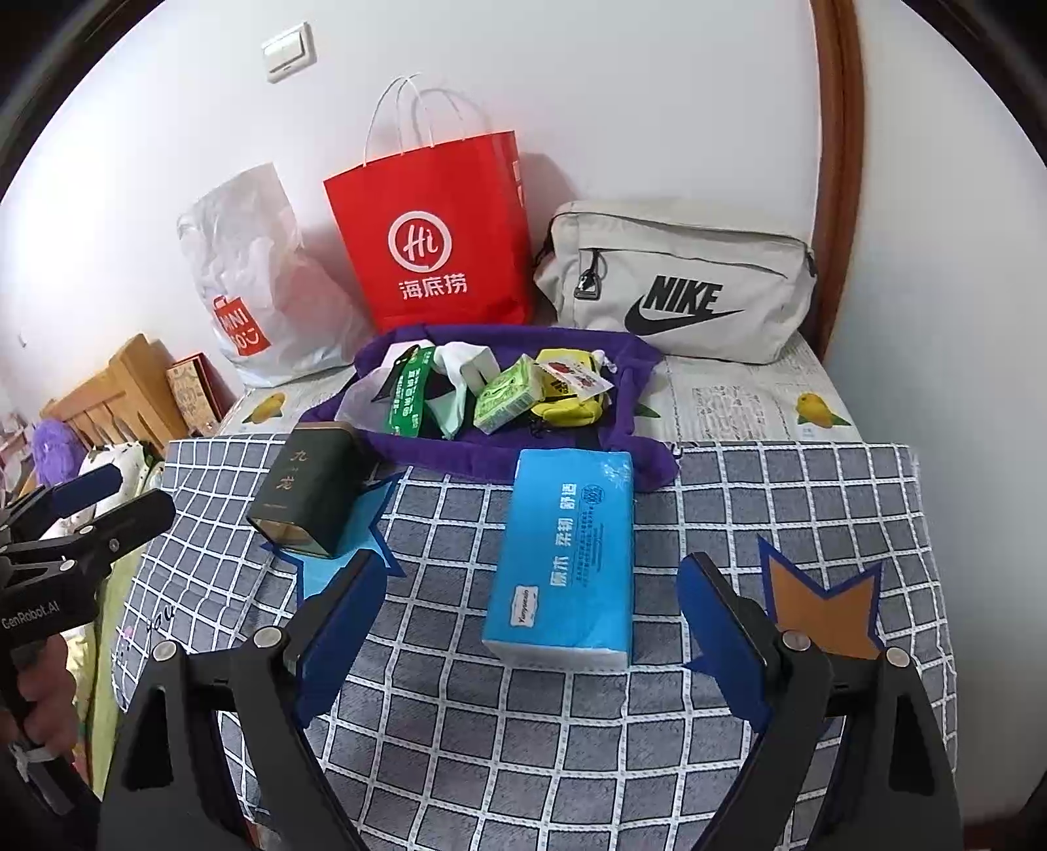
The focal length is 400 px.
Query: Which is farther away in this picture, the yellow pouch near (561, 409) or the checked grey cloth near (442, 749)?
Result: The yellow pouch
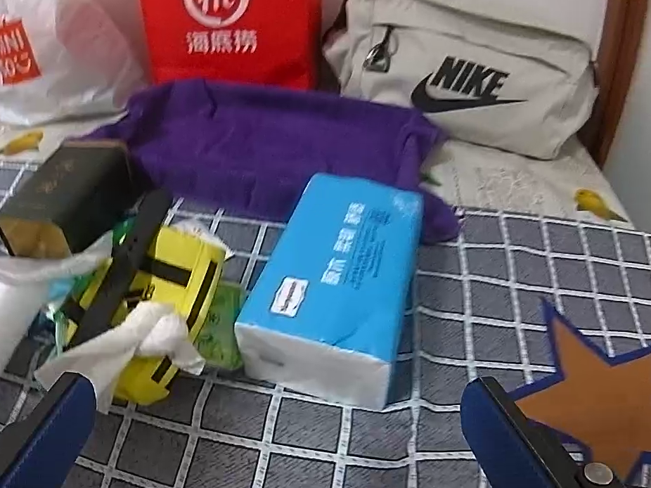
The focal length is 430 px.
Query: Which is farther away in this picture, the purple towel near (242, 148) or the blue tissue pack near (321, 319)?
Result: The purple towel
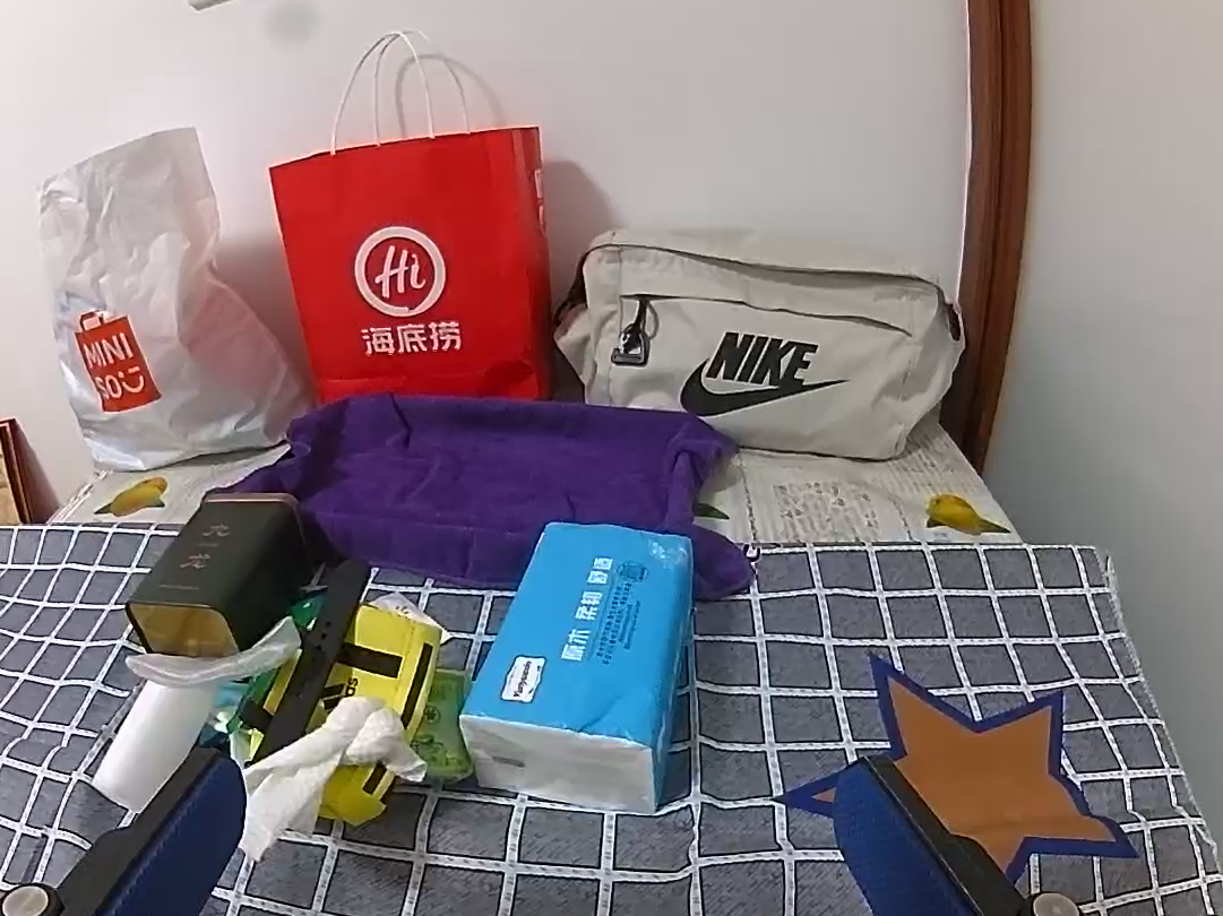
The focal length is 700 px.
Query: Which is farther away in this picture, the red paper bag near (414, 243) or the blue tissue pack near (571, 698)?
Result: The red paper bag
